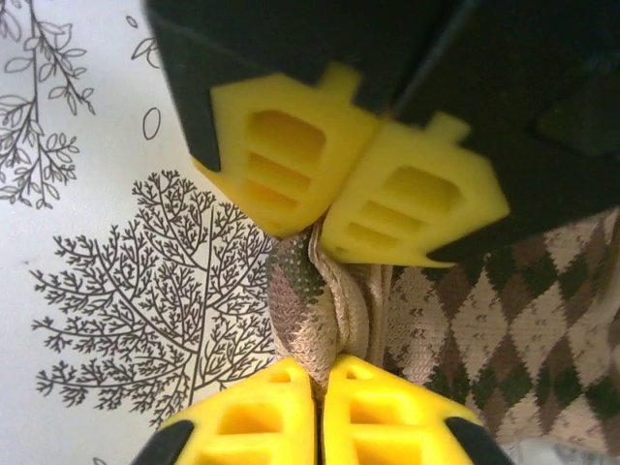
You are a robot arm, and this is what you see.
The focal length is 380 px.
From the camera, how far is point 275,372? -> The depth is 8.1 centimeters.
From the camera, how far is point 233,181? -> The depth is 6.7 centimeters.
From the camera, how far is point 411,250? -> The depth is 6.6 centimeters.
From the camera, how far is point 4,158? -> The depth is 7.7 centimeters.
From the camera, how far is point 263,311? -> The depth is 10.0 centimeters.
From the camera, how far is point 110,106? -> The depth is 8.7 centimeters.
